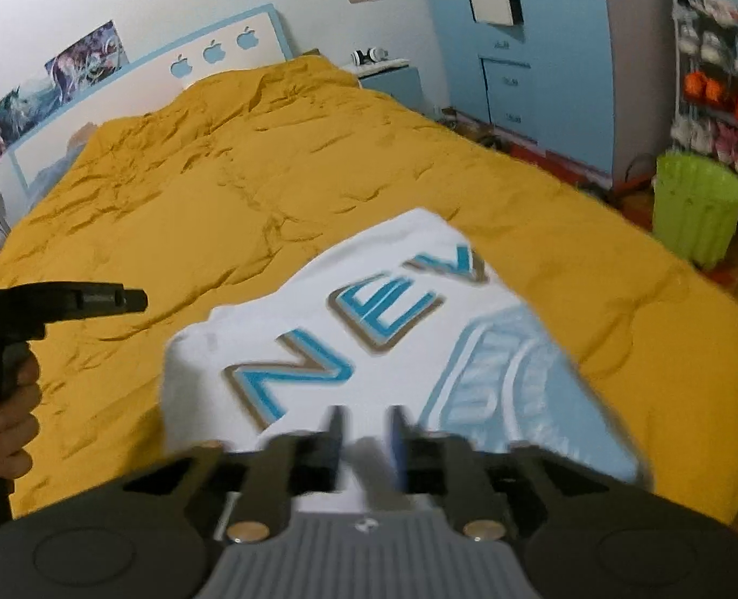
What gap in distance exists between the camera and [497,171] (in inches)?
18.94

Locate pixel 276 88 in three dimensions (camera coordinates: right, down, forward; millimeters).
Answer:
(-331, -762, 1291)

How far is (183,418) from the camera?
235 mm

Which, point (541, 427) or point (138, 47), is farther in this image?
point (138, 47)

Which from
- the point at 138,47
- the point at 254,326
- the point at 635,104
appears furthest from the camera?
the point at 138,47

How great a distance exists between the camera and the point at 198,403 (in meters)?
0.242

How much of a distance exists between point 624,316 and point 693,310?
7.5 cm

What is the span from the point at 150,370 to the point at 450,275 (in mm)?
300

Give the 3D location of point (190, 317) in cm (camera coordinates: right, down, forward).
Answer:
(-19.6, 1.8, 41.5)

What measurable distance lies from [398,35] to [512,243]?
202.1 centimetres

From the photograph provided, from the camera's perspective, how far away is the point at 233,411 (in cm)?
23.1

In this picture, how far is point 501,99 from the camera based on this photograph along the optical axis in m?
1.722

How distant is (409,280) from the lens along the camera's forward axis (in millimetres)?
282

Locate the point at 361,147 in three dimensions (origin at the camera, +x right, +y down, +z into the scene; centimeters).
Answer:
(-1.3, -26.5, 67.0)

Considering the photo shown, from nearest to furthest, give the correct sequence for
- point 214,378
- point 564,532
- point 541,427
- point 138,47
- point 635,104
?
point 564,532, point 541,427, point 214,378, point 635,104, point 138,47

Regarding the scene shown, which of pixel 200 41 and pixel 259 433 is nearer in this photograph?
pixel 259 433

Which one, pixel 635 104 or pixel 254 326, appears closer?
pixel 254 326

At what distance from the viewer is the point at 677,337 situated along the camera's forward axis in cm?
22.7

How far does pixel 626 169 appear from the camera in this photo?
4.297 ft

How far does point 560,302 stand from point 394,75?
5.484ft

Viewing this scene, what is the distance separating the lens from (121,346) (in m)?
0.420

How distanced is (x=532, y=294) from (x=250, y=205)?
463 mm

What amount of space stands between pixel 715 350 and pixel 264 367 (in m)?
0.329
